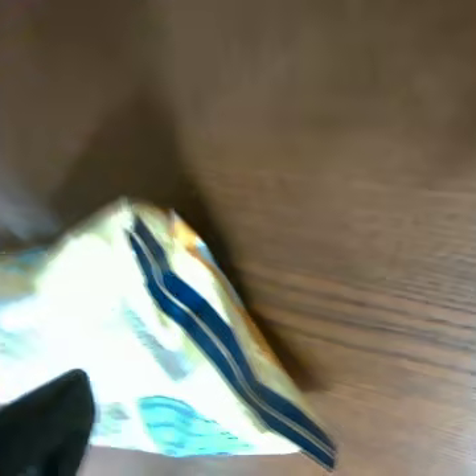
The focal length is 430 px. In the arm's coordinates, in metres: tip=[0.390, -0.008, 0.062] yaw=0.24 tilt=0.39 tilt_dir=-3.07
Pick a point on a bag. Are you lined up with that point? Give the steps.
Bag: pixel (114, 304)
Going straight down, the gripper lands at: (374, 265)
Offset right in the image ≈ -0.088 m
Offset up in the image ≈ -0.015 m
Image right, in the arm's axes = (cos(yaw), sin(yaw)) = (cos(0.24), sin(0.24)) = (0.971, 0.238)
Image up, in the arm's axes = (-sin(yaw), cos(yaw)) = (-0.238, 0.971)
Move = offset right × image right + offset up × image up = -0.088 × (0.971, 0.238) + (-0.015) × (-0.238, 0.971) = (-0.082, -0.036) m
Target = tip + move = (0.390, -0.008) + (-0.082, -0.036) = (0.308, -0.044) m
Length of the move = √((-0.082)² + (-0.036)²) = 0.090 m
Lined up (within 0.02 m)? 0.090 ≥ 0.02, so no
